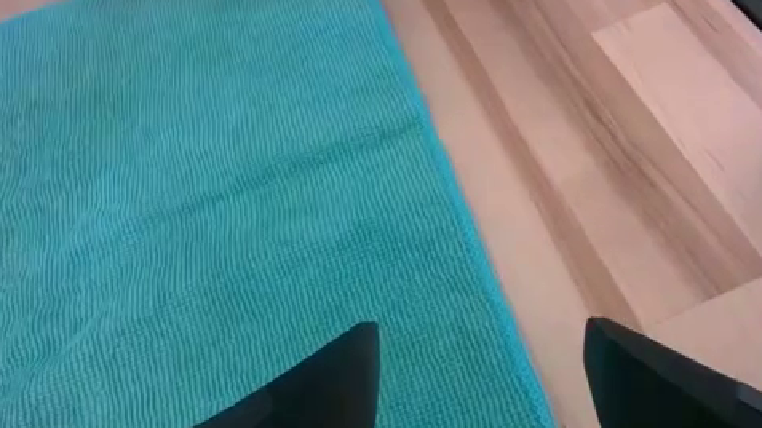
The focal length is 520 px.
gripper tip distance to the turquoise towel at [190, 205] (cm): 14.0
